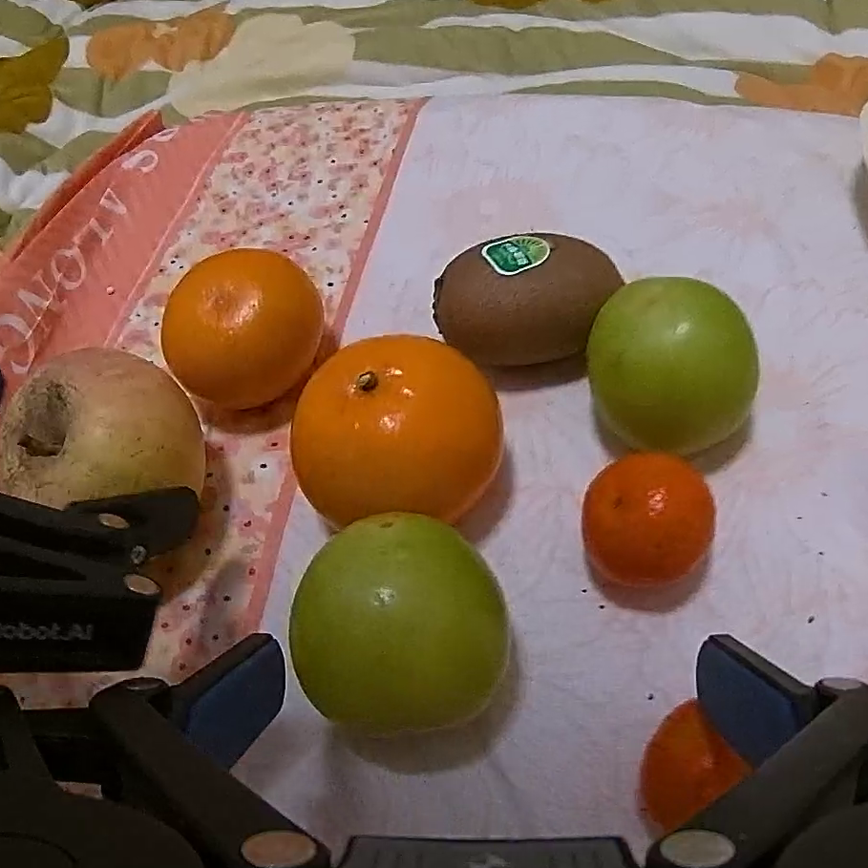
Query: Does the width of the green apple at (x=397, y=618) exceed 0.08 meters? Answer yes or no.
Result: no
Query: If someone slid the kiwi at (x=524, y=299) over to the green apple at (x=397, y=618), would it travel up or down in the frame?
Result: down
